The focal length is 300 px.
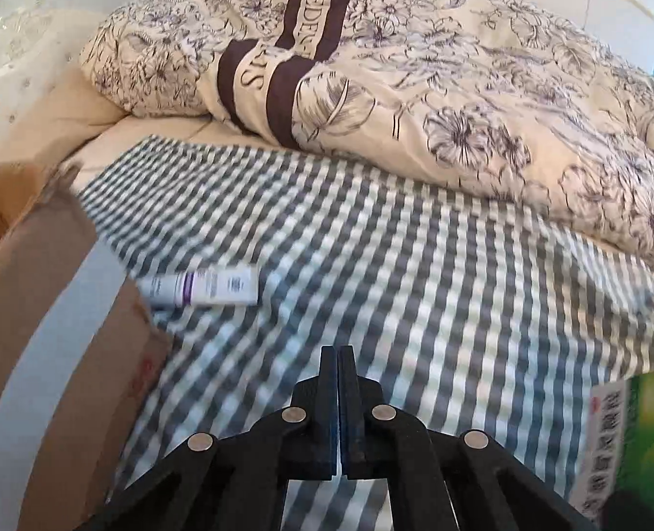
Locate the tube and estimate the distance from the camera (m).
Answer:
(201, 289), 0.211 m

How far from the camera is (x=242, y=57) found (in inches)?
11.76

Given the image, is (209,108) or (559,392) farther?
(209,108)

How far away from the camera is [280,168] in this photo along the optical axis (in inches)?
12.20

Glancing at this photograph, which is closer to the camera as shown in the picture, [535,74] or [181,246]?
[181,246]

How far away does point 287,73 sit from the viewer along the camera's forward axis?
0.963 ft

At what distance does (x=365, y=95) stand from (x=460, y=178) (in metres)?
0.130

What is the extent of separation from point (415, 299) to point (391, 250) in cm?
5.1

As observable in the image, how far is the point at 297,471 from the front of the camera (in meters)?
0.062

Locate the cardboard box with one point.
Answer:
(53, 315)

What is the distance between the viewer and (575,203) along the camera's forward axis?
0.750ft

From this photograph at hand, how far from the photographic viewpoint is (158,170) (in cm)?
32.3

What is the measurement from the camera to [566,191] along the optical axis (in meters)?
0.229

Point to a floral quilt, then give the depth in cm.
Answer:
(465, 92), 28.9 cm

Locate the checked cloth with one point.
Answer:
[417,286]

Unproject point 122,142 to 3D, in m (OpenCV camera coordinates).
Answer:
(-0.383, -0.233, 0.428)

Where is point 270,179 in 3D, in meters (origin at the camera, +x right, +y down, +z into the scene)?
(-0.059, -0.090, 0.299)

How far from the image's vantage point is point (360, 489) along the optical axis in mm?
127

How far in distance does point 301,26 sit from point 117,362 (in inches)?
23.02

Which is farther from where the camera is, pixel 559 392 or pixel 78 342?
pixel 559 392

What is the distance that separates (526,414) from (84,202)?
0.502m
